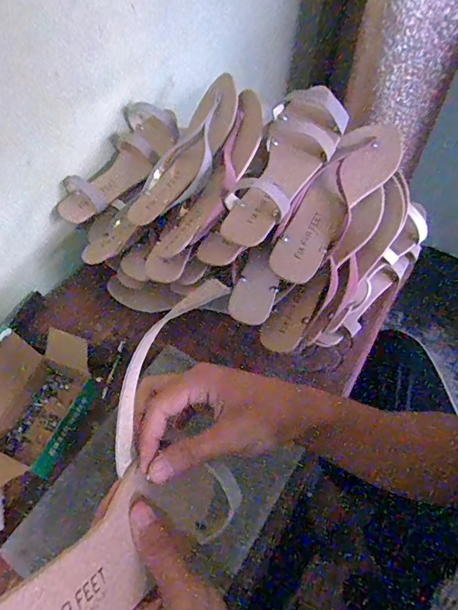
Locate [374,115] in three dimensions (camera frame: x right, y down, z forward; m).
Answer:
(0.189, -0.247, 0.538)

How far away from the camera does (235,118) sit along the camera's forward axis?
51.0 cm

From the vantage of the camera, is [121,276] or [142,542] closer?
[142,542]

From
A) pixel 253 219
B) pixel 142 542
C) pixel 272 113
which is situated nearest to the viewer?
pixel 142 542

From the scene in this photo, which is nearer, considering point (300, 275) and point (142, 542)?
point (142, 542)

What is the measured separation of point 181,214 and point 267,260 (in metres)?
0.124

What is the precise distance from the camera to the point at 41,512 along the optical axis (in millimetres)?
429

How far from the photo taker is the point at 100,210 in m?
0.559

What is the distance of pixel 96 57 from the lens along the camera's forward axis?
51.8cm

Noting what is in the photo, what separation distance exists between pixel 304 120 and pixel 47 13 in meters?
0.314

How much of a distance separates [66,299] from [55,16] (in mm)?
334

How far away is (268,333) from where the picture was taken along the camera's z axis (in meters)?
0.496

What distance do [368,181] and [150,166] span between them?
0.287 m

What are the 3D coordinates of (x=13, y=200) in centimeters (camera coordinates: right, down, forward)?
(-27.5, -13.4, 50.8)

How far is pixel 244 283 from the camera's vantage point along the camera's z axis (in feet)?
1.624

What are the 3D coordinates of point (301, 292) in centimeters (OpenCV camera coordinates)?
(8.7, -1.5, 48.9)

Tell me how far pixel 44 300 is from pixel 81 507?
0.879 feet

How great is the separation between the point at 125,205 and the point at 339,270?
30.5 centimetres

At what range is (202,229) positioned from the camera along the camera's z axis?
0.474 metres

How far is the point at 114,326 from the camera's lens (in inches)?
22.09

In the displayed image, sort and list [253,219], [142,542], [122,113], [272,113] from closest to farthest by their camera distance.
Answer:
[142,542] → [253,219] → [272,113] → [122,113]

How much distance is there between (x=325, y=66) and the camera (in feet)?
1.621

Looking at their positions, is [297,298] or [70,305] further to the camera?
[70,305]
